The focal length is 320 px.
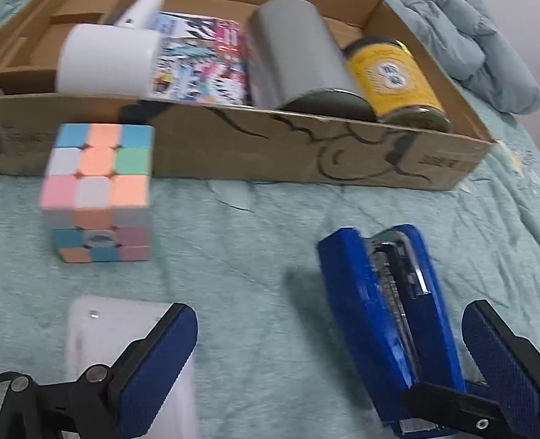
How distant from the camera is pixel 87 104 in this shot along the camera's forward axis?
0.525ft

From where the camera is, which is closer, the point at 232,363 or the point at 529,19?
the point at 232,363

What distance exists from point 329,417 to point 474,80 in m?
0.667

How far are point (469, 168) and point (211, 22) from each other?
0.322 m

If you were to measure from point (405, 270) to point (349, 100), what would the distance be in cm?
11.8

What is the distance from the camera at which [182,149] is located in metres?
0.207

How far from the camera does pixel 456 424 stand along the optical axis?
0.392 ft

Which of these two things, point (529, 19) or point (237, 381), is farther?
point (529, 19)

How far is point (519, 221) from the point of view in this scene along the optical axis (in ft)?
1.057

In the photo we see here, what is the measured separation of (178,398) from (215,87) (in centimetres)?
21.8

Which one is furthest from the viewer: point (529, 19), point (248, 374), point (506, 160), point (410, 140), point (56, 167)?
point (529, 19)

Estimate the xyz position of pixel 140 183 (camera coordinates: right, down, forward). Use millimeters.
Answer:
(-68, -18, 157)

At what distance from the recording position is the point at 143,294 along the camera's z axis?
7.14 inches

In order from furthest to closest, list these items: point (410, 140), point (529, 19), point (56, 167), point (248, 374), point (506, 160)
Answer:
point (529, 19) → point (506, 160) → point (410, 140) → point (248, 374) → point (56, 167)

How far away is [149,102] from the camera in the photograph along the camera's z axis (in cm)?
16.9

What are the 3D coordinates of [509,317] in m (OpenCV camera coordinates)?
(0.222, 0.097, 0.234)

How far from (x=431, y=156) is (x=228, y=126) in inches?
7.13

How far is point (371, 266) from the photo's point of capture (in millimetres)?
175

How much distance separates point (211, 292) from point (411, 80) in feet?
0.757

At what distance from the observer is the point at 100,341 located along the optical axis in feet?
0.460

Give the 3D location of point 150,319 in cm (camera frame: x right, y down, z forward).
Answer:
(-6.3, 5.1, 15.4)

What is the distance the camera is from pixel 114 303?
6.04 inches
